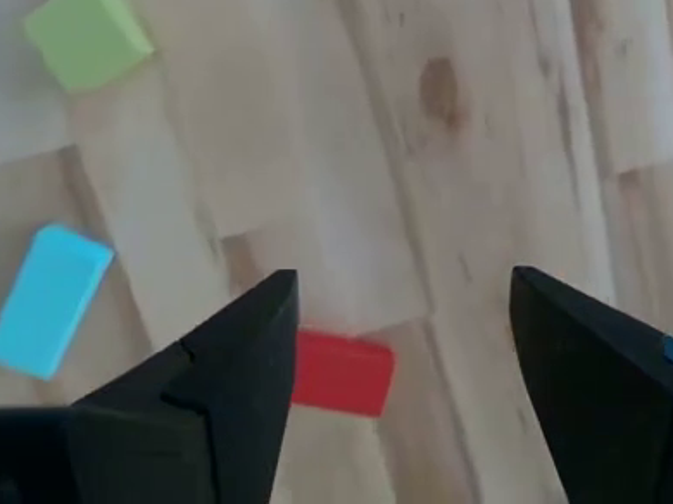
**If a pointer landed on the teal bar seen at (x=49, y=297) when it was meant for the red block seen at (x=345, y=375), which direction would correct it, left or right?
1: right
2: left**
1: right

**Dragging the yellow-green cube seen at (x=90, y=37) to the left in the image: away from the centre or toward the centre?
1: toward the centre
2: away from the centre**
2: away from the centre

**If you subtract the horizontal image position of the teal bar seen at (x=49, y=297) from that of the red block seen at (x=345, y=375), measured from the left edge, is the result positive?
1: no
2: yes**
2: yes

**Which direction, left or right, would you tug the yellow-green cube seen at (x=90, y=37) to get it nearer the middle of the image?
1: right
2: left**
1: right

